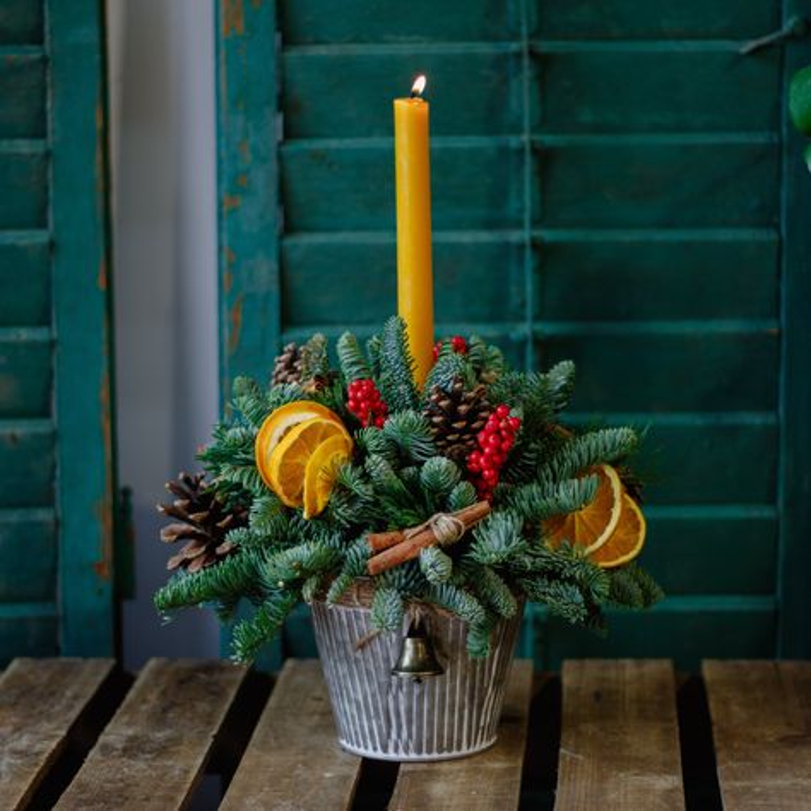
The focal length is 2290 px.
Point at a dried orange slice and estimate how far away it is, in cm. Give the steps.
Position in the image: (591, 515)
Edge pixels: (556, 548), (620, 481)
Size in the image = √((620 - 556)² + (548 - 481)²) = 93 px
Physical size ≈ 5.5 cm
Depth = focal length · physical size / size in the image = 2290 · 5.5 / 93 = 135.4 cm
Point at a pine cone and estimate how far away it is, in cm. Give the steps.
Position in the image: (199, 524)
Edge pixels: (189, 474), (204, 567)
Size in the image = √((204 - 189)² + (567 - 474)²) = 94 px
Physical size ≈ 5.7 cm
Depth = focal length · physical size / size in the image = 2290 · 5.7 / 94 = 138.9 cm
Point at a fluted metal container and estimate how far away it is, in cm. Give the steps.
Position in the image: (409, 702)
Edge pixels: (322, 664), (500, 709)
Size in the image = √((500 - 322)² + (709 - 664)²) = 184 px
Physical size ≈ 11.1 cm
Depth = focal length · physical size / size in the image = 2290 · 11.1 / 184 = 138.1 cm
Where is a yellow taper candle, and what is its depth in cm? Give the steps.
Position in the image: (414, 226)
Edge pixels: (414, 82), (418, 384)
Size in the image = √((418 - 414)² + (384 - 82)²) = 302 px
Physical size ≈ 18.2 cm
Depth = focal length · physical size / size in the image = 2290 · 18.2 / 302 = 138.0 cm
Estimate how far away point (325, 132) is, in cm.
162.2
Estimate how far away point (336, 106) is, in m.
1.62
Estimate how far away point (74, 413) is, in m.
1.64
